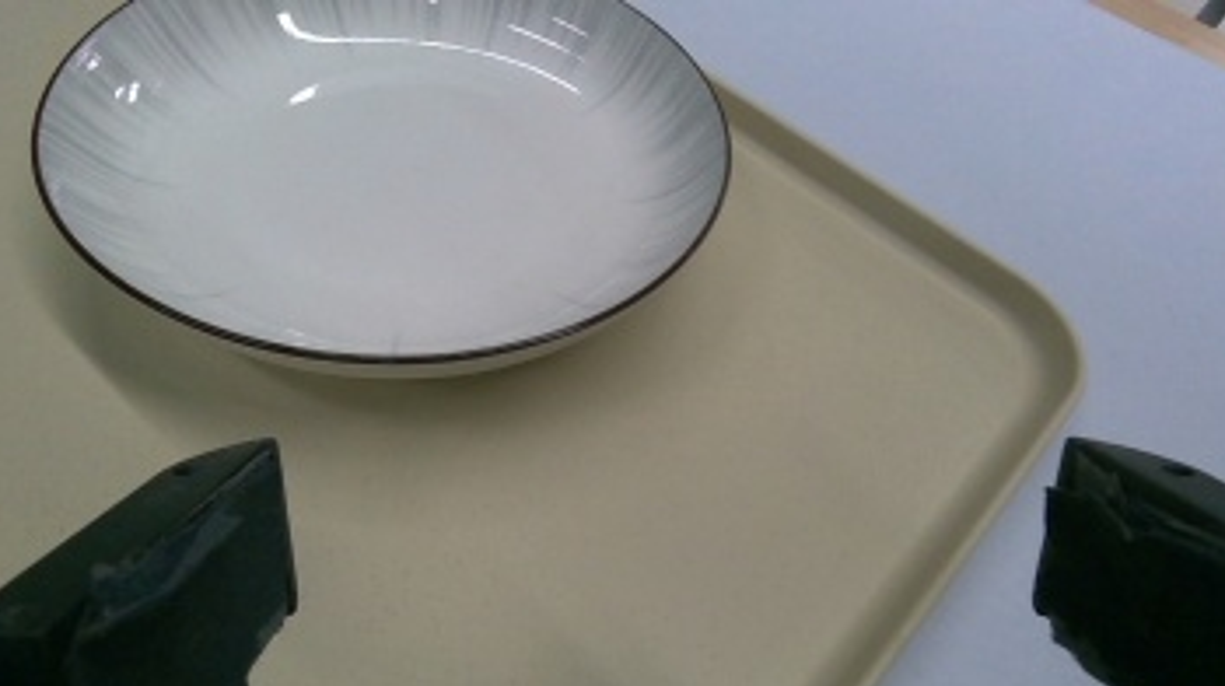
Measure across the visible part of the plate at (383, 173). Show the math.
True size ≈ 17.1 cm
Edge pixels: (40, 187), (726, 187)
Size in the image = 726 − 40 = 686 px
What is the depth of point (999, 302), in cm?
24.0
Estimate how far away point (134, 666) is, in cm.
6.1
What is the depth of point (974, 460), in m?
0.21
